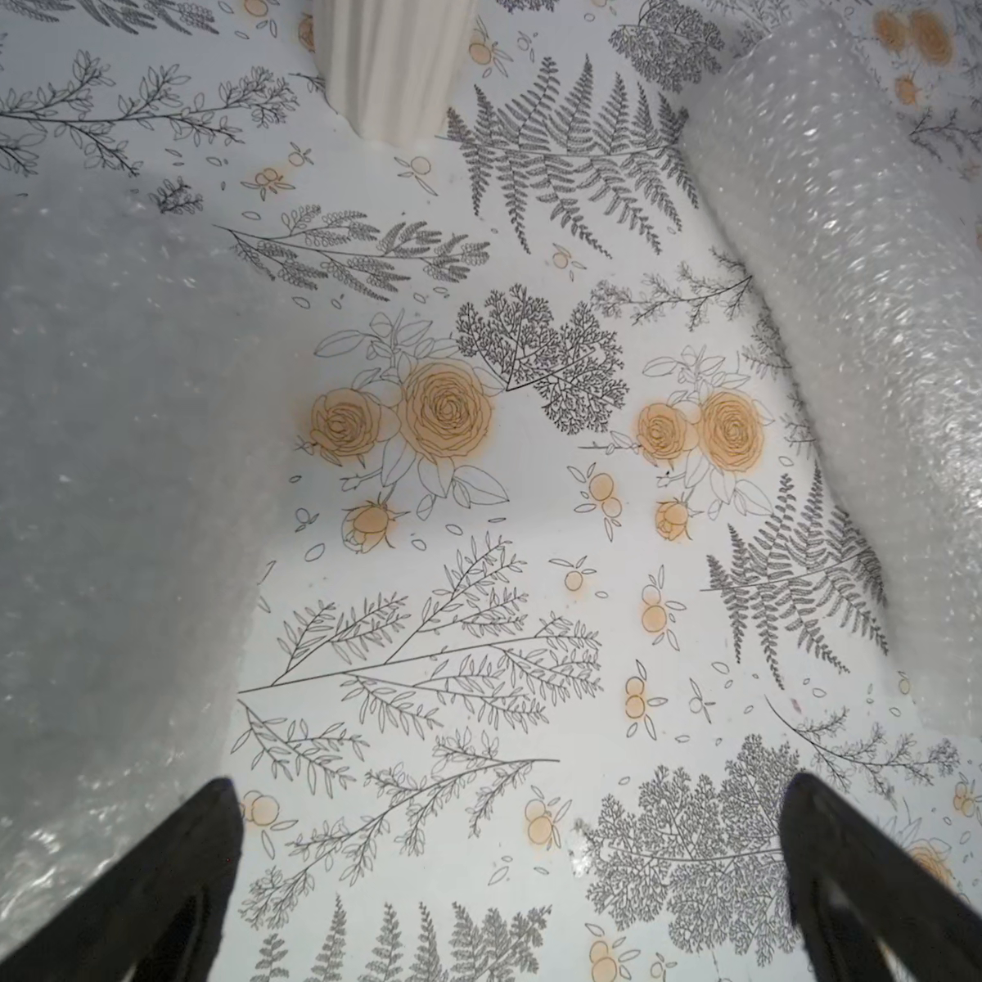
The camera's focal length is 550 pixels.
Q: Let me know the depth of the whitish bubble wrap roll at column 957, row 468.
(A) 0.233 m (B) 0.159 m (C) 0.339 m
A: A
Q: How far is the whitish bubble wrap roll at column 957, row 468 displaced sideways from the gripper fingers?
(A) 0.191 m to the right (B) 0.191 m to the left
A: A
